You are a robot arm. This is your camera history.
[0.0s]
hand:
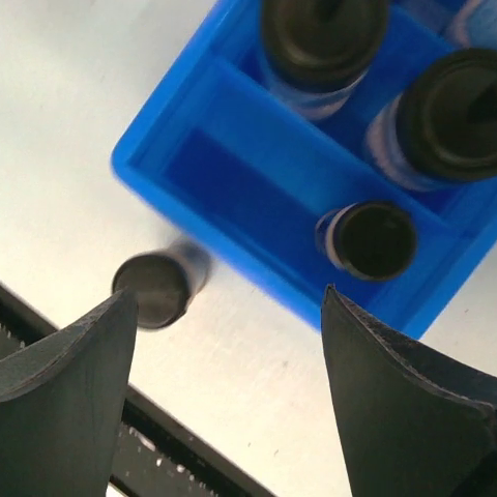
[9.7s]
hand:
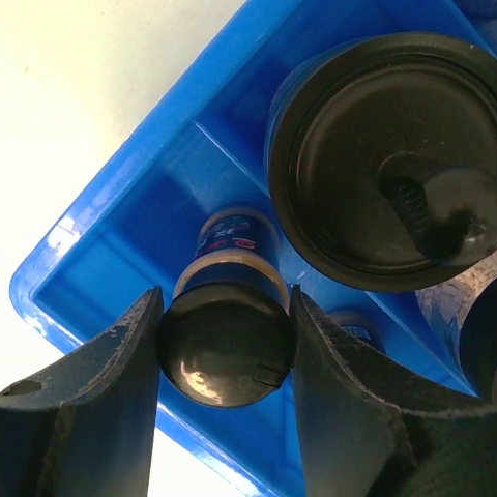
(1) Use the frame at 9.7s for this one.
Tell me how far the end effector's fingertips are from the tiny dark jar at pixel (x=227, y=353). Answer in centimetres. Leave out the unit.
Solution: 2.8
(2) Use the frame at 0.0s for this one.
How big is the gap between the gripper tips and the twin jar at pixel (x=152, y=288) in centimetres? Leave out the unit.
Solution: 9.2
